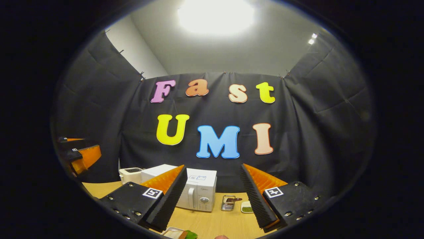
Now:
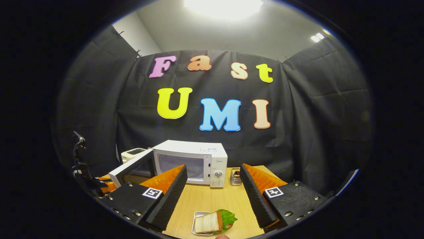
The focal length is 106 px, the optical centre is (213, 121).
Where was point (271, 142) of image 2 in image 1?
[274, 167]
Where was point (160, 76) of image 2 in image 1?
[161, 101]
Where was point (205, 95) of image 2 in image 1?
[202, 122]
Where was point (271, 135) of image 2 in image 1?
[274, 160]
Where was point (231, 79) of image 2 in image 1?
[229, 103]
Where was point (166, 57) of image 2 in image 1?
[166, 82]
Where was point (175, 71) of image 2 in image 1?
[174, 96]
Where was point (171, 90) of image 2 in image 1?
[170, 117]
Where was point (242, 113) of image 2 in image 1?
[241, 140]
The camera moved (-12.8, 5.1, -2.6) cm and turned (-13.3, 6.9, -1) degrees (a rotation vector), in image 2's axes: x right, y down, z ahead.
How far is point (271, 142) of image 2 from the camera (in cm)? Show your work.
Same point in image 1: (274, 167)
Lens distortion: too large to triangulate
Depth ~ 86.7 cm
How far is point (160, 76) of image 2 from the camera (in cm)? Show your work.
Same point in image 1: (161, 101)
Lens distortion: too large to triangulate
Depth ~ 85.1 cm
